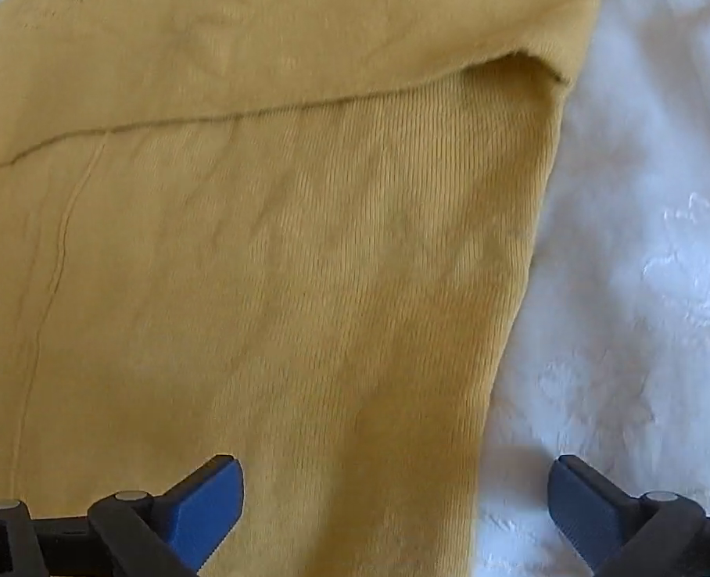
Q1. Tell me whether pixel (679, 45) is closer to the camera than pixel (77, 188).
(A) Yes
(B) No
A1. A

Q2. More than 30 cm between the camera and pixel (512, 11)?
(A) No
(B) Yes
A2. A

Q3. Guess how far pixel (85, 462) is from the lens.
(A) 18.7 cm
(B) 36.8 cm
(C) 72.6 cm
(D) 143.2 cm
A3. A

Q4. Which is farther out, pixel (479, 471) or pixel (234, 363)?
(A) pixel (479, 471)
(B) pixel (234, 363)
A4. B

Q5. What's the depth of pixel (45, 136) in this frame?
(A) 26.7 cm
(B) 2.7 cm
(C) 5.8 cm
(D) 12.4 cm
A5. A

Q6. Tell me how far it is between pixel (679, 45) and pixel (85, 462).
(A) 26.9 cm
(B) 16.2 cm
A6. A

